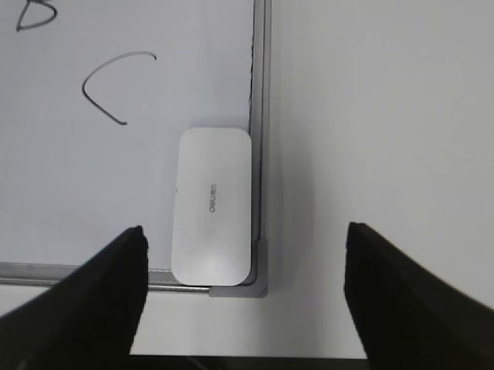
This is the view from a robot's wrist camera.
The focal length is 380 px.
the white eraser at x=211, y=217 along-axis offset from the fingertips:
6 in
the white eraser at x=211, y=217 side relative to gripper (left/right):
left
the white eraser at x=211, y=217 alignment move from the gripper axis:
left 1 in; down 3 in
